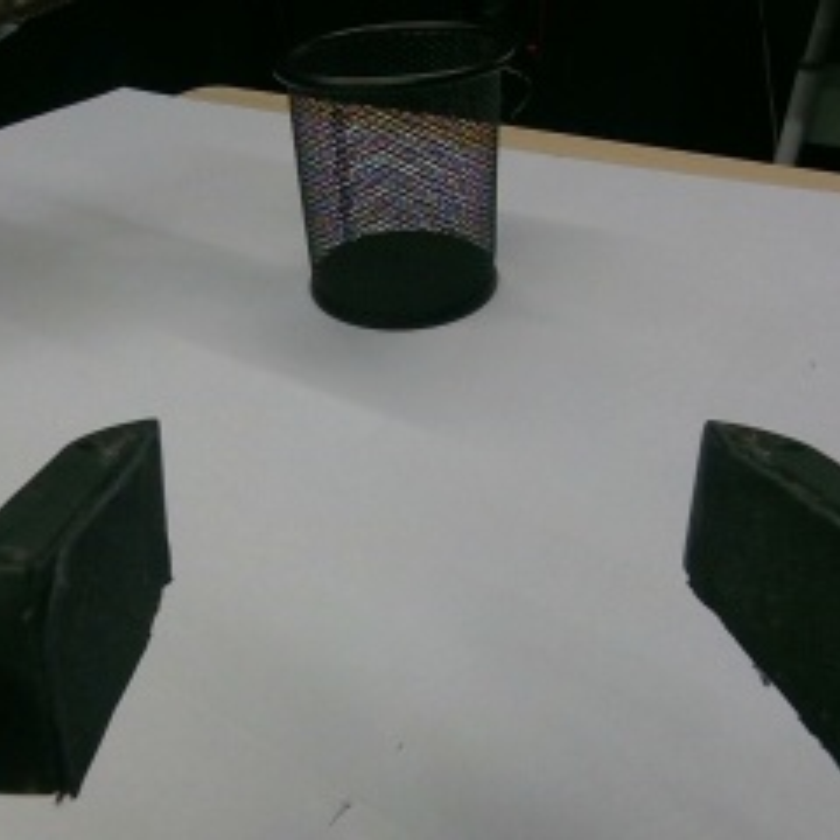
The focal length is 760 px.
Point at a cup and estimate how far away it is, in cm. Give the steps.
Position in the image: (400, 169)
Opposite edges: (299, 175), (495, 175)
Apparent size = 495 - 299 = 196 px
Actual size ≈ 7.5 cm
Distance from the camera = focal length × actual size / apparent size = 760 × 7.5 / 196 = 29.1 cm
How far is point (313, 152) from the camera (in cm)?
28.2
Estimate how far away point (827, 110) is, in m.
1.460
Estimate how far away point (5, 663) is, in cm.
6.3
